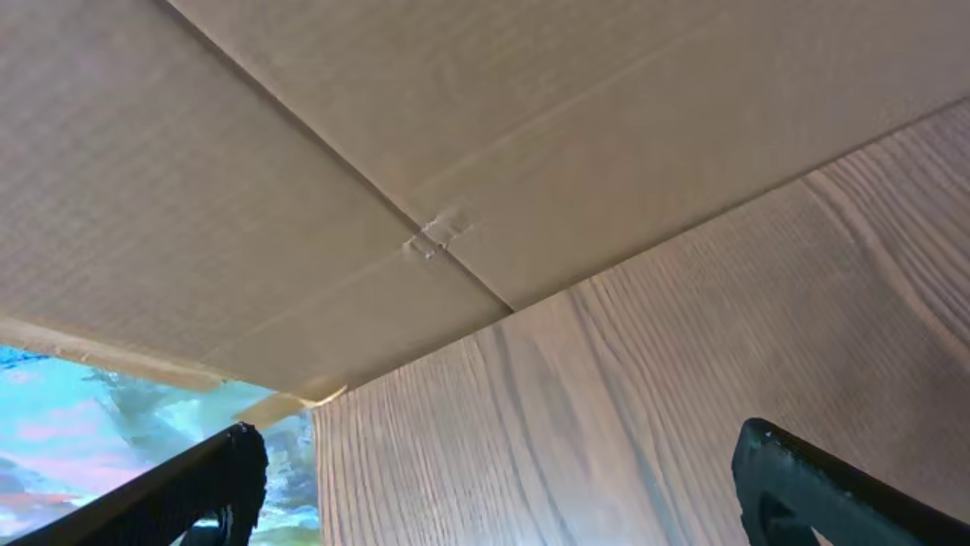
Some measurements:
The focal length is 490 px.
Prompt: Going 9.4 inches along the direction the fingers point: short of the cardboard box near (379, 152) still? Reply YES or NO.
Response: NO

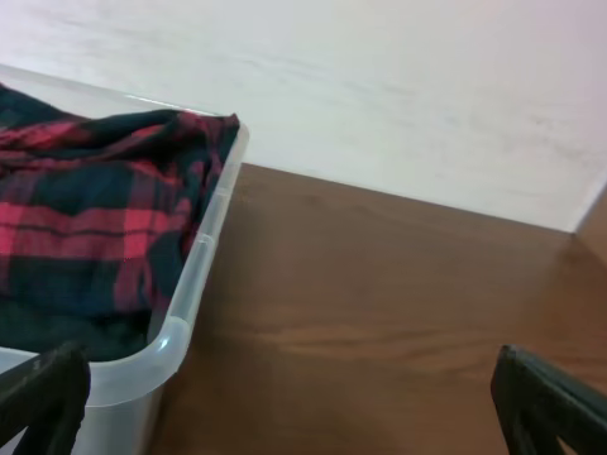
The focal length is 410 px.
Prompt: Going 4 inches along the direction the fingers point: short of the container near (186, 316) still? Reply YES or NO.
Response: NO

